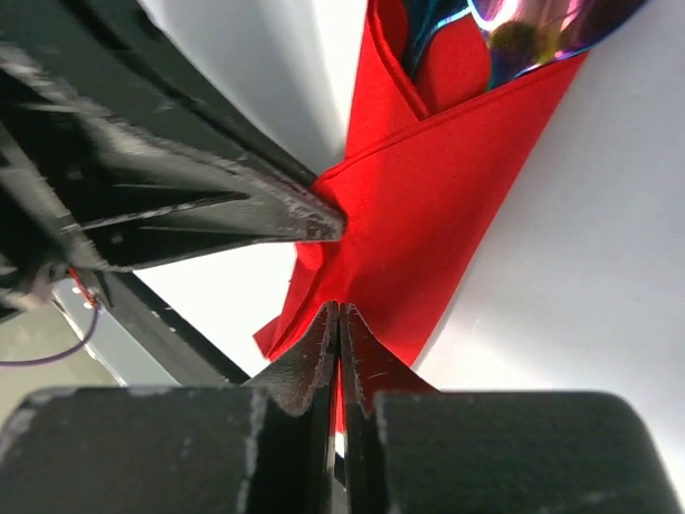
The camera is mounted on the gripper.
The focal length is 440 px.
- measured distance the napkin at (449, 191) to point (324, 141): 5.0 cm.
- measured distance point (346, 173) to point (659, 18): 8.5 cm.
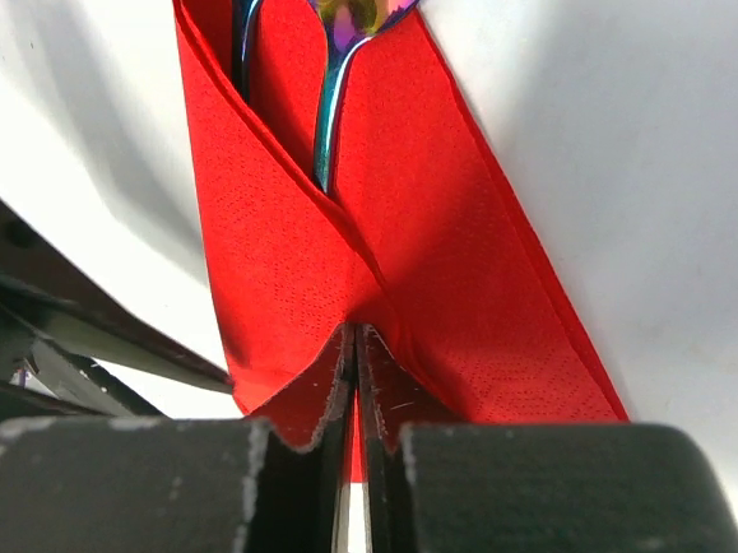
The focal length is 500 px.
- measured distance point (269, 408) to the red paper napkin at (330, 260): 5.3 cm.
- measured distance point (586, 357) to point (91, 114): 17.8 cm.
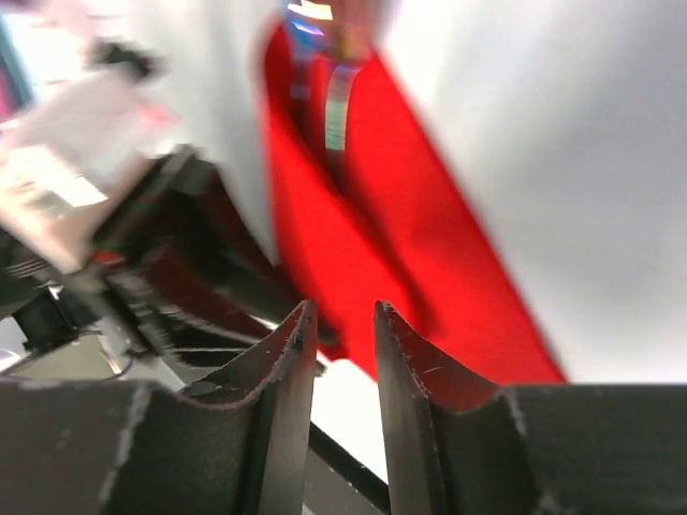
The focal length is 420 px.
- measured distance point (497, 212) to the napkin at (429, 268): 4.2 cm.
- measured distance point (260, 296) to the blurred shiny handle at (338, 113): 11.1 cm.
